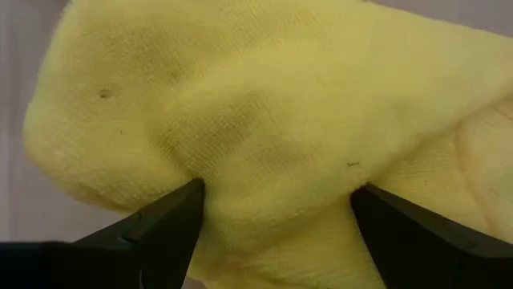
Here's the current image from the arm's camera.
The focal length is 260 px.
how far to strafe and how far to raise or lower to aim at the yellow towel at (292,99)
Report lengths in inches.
right by 0.1, then up by 1.5
